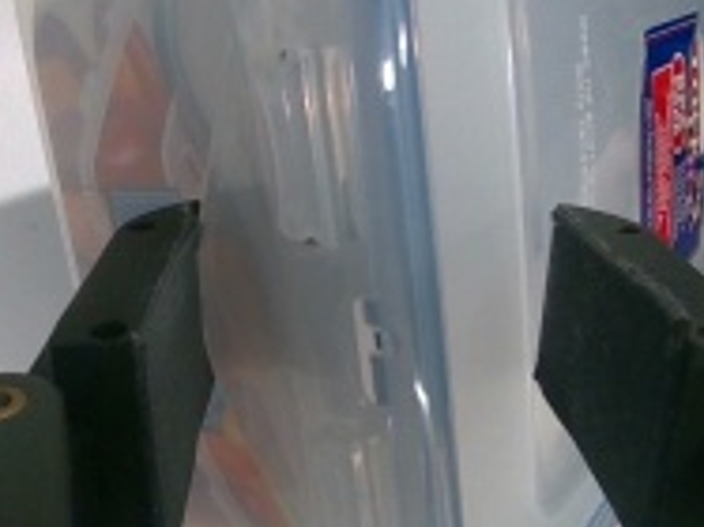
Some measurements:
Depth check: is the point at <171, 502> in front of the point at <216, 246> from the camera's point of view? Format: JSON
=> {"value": true}
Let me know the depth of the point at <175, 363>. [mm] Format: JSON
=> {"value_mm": 92}
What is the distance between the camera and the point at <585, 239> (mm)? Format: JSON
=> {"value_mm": 102}
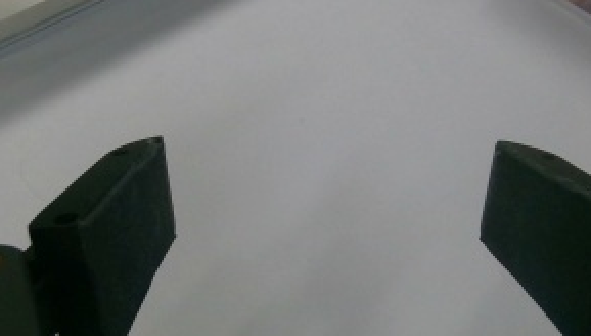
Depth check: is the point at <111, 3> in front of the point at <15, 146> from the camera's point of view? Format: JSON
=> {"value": false}
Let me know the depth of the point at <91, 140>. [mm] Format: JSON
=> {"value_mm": 198}
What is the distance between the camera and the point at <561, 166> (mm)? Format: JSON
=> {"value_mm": 91}
